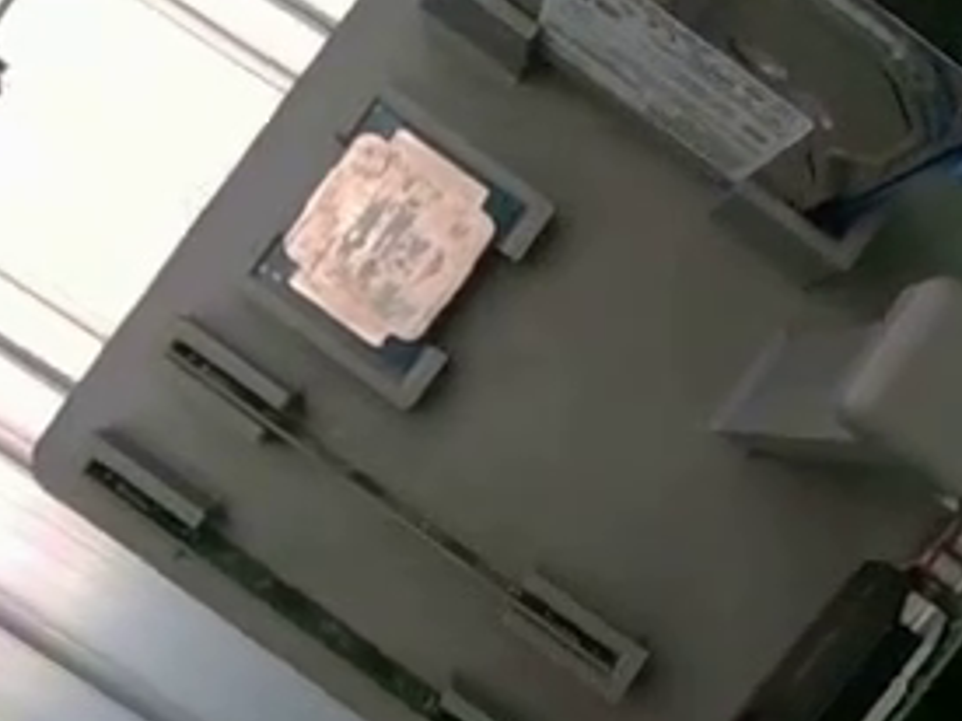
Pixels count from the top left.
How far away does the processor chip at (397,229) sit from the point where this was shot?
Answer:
13.8 in.
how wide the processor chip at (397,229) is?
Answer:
1.7 in.
